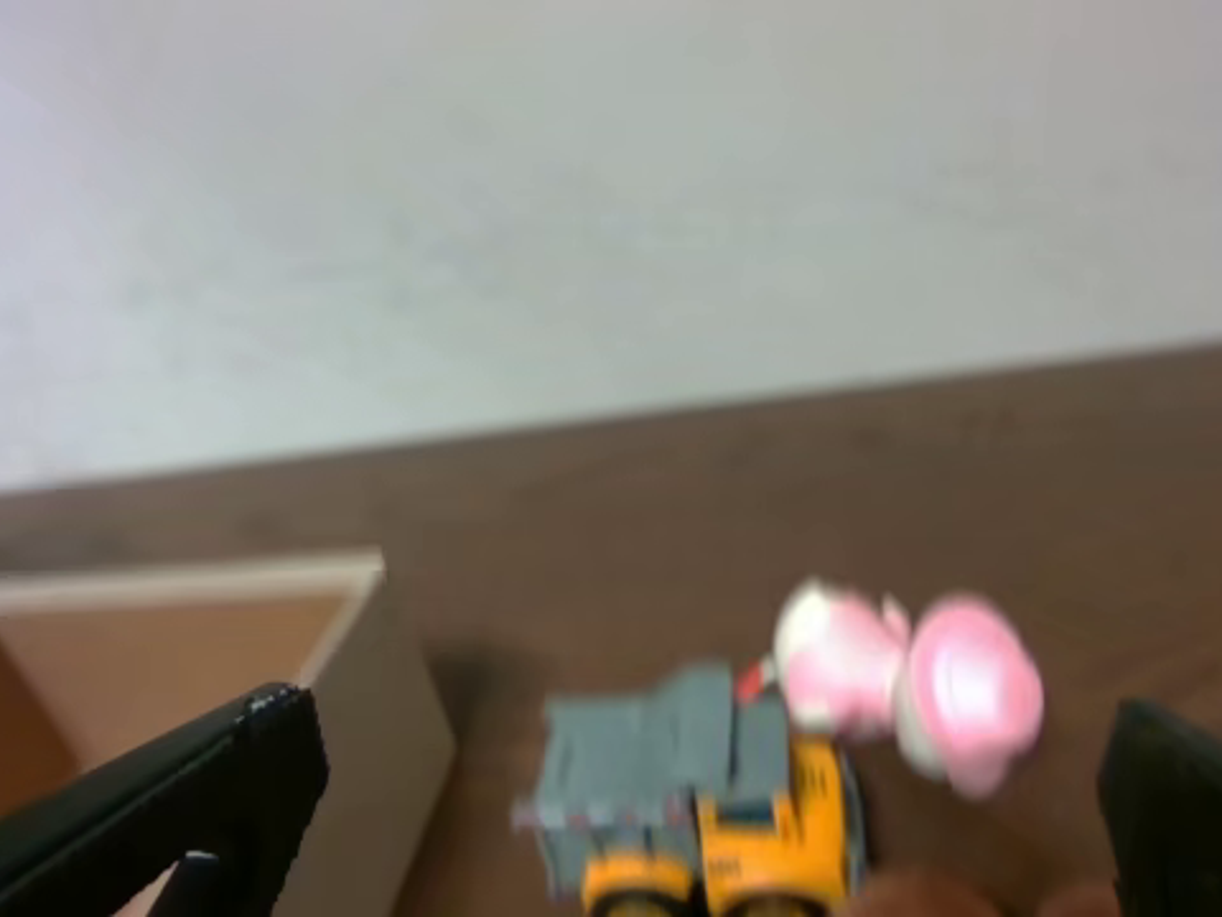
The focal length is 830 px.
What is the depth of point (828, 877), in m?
0.238
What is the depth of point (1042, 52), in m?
0.518
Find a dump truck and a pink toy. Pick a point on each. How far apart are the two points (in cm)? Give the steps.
Dump truck: pixel (688, 813), depth: about 23.6 cm
Pink toy: pixel (943, 686), depth: about 28.1 cm
Gap across the image: about 8.9 cm
Depth gap = 28.1 - 23.6 = 4.5 cm
Straight-line distance = sqrt(gap across the image^2 + depth gap^2) = sqrt(8.9^2 + 4.5^2) = 10.0 cm
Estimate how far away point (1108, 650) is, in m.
0.351
